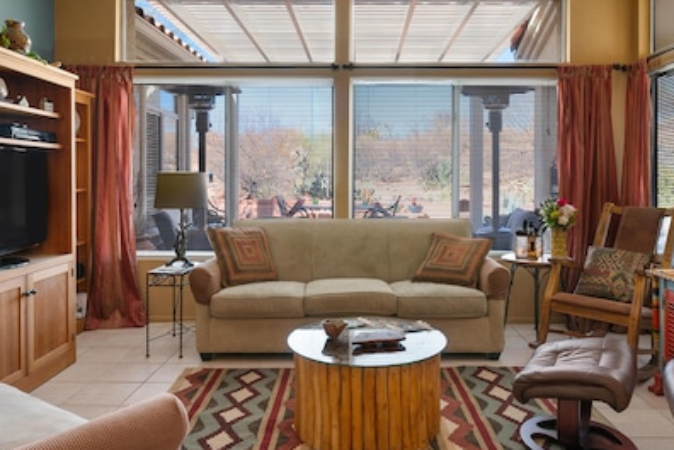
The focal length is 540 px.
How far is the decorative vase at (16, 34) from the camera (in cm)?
328.5
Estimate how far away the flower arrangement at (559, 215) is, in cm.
404.7
